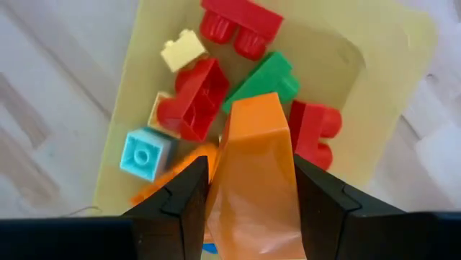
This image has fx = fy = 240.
> Estimate the width of the red block at [188, 111]: is it below 96 mm?
Yes.
> In terms of distance from the camera, is the orange block at [252, 201] closer or farther than the red block at [188, 111]?
closer
> Which way in the image, up or down, should the robot move the orange block at [252, 201] to put it at the red block at [188, 111]?
up
